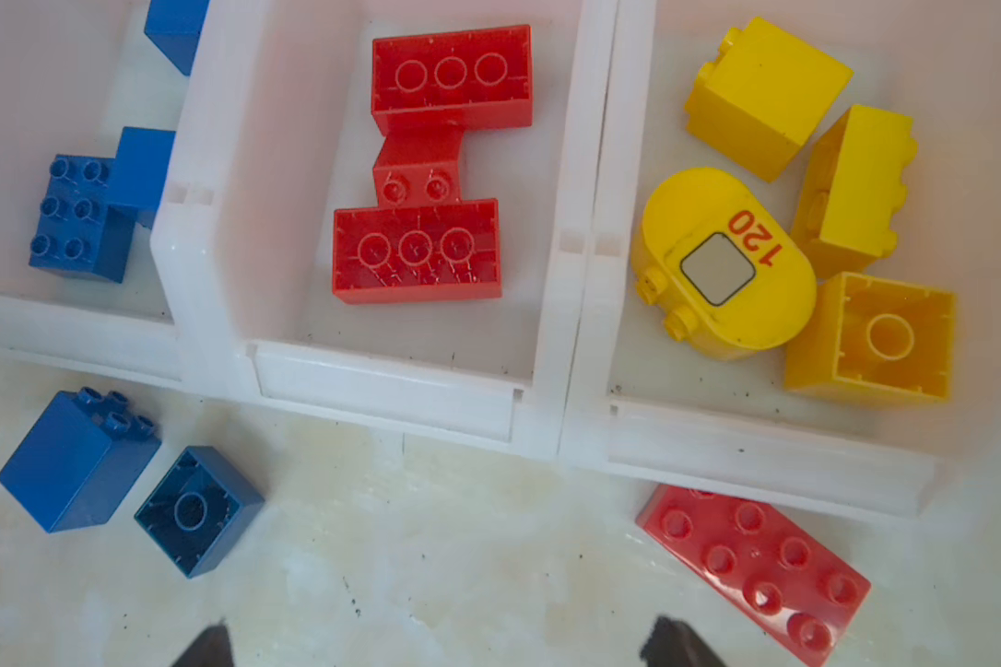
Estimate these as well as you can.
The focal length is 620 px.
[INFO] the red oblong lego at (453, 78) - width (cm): 3.7
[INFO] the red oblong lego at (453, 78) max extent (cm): 6.4
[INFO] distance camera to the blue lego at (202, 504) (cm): 23.1
